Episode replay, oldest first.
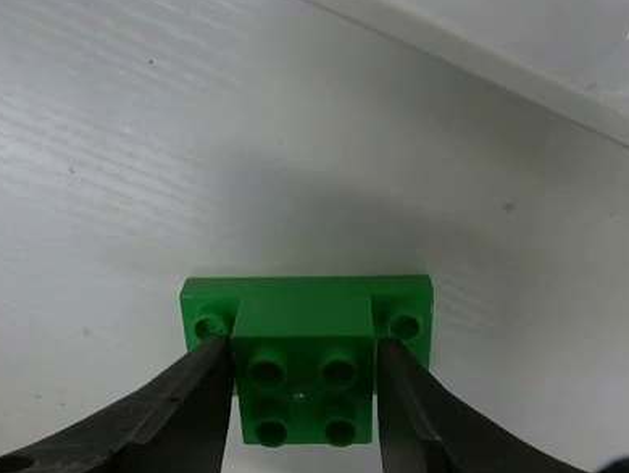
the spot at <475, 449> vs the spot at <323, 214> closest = the spot at <475, 449>
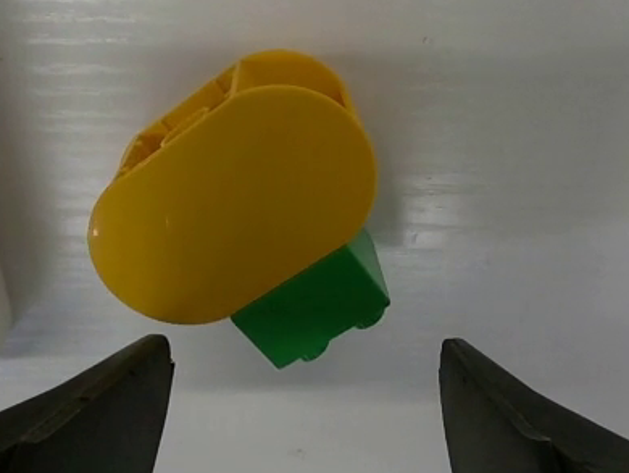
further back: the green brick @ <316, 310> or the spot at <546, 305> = the spot at <546, 305>
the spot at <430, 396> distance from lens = 0.20 m
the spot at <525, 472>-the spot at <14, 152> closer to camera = the spot at <525, 472>
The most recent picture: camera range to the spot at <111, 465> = 0.11 m
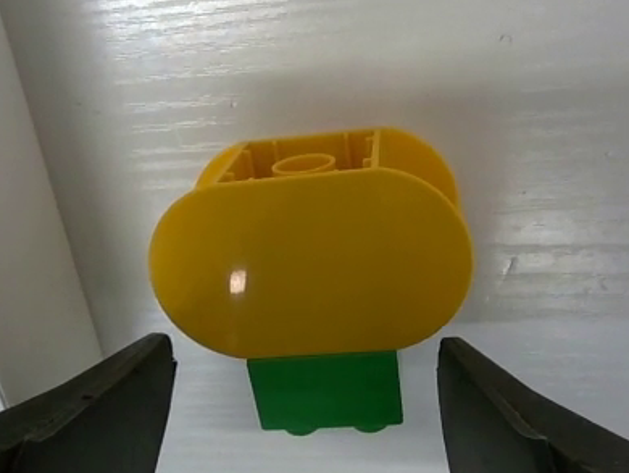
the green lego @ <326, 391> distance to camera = 0.13 m
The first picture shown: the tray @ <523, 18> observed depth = 0.13 m
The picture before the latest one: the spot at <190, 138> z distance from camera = 0.12 m
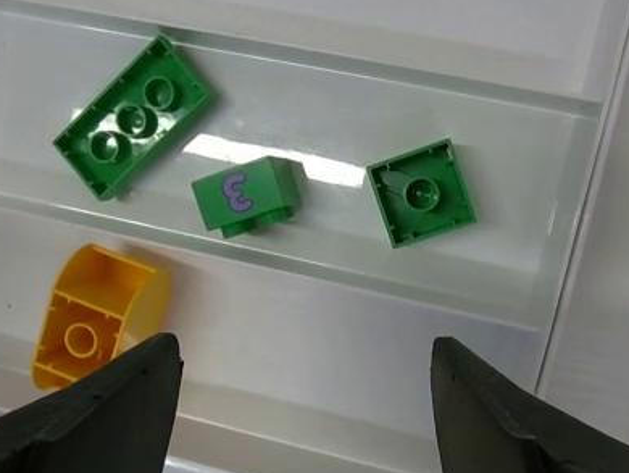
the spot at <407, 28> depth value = 0.25 m
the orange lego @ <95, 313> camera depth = 0.24 m
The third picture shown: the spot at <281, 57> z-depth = 0.14 m
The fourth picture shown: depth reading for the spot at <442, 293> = 0.25 m
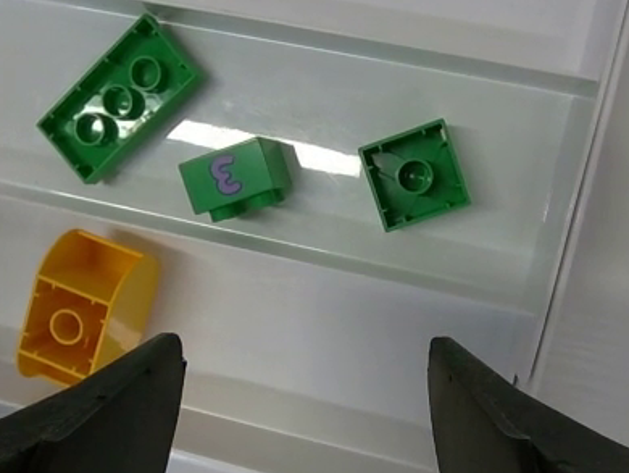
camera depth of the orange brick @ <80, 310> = 0.23 m
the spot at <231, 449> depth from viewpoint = 0.24 m
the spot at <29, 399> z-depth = 0.25 m
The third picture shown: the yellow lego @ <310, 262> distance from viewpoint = 0.11 m
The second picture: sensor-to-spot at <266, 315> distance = 0.14 m
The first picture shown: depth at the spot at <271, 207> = 0.16 m
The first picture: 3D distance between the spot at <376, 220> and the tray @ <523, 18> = 0.06 m
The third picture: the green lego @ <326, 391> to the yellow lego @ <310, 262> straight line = 0.03 m
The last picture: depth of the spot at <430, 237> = 0.25 m
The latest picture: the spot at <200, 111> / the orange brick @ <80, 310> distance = 0.09 m
